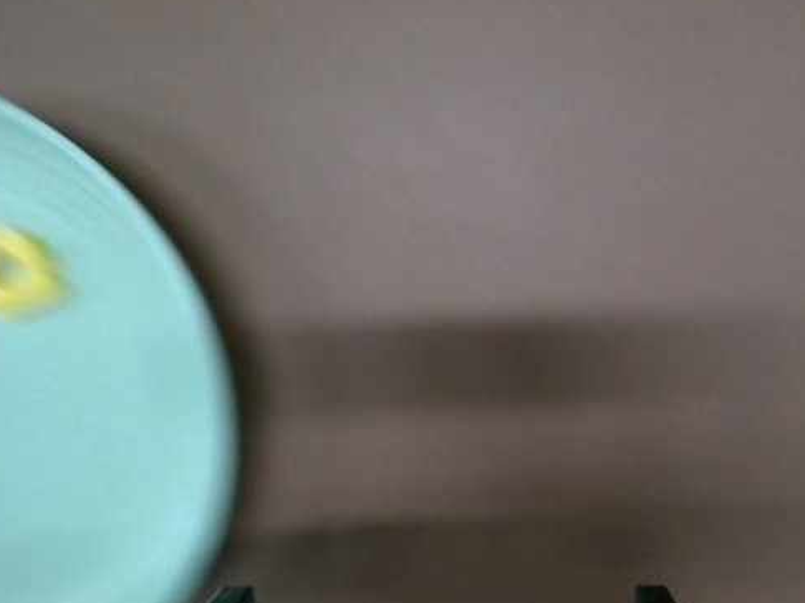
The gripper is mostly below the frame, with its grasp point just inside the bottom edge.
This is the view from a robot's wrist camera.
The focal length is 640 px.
Q1. What's the planar correction from the current tool axis to the blue plate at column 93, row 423?
1. 0.116 metres to the left; 0.037 metres down 2. 0.116 metres to the right; 0.037 metres up 3. 0.116 metres to the right; 0.037 metres down 4. 0.116 metres to the left; 0.037 metres up
A1. 4

